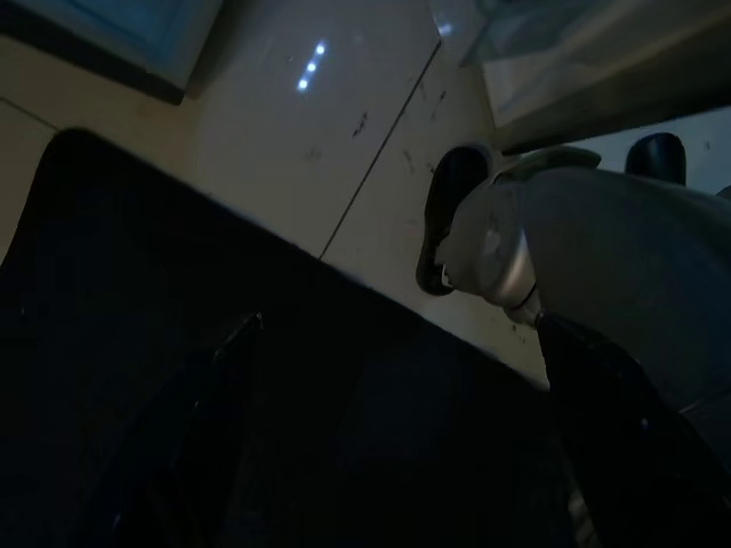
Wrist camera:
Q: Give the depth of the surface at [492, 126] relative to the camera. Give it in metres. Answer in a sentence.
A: In this image, the depth of the surface at [492, 126] is roughly 0.582 m.
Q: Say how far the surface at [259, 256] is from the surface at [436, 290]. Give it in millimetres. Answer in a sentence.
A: A string stretched from the surface at [259, 256] to the surface at [436, 290] would measure 242 mm.
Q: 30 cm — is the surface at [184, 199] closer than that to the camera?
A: no
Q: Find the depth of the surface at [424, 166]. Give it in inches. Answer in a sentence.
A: The surface at [424, 166] appears at a camera distance of 23.8 in.
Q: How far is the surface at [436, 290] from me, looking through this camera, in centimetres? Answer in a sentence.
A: Seen from the camera, the surface at [436, 290] lies at a depth of 63.2 cm.
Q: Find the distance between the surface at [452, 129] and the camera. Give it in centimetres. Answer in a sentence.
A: From where the picture was taken, the surface at [452, 129] is about 58.9 cm away.
